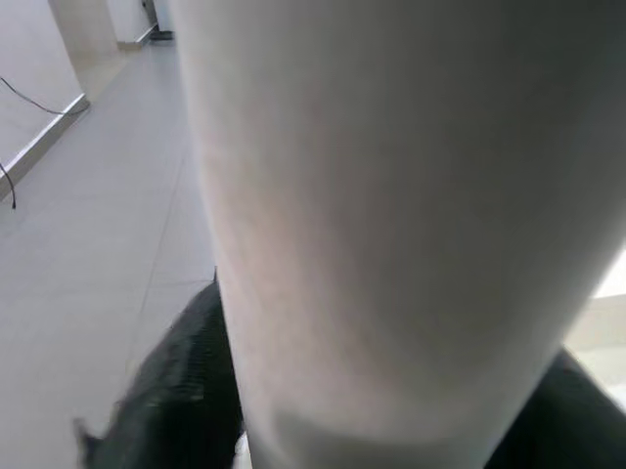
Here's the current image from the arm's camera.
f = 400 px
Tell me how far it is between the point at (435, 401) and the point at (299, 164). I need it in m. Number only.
0.043

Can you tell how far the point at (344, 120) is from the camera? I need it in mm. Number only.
43

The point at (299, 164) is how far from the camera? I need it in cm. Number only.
4.6

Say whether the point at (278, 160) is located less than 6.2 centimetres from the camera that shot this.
yes

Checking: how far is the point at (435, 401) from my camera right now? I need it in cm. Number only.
6.2

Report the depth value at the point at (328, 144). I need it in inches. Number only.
1.8

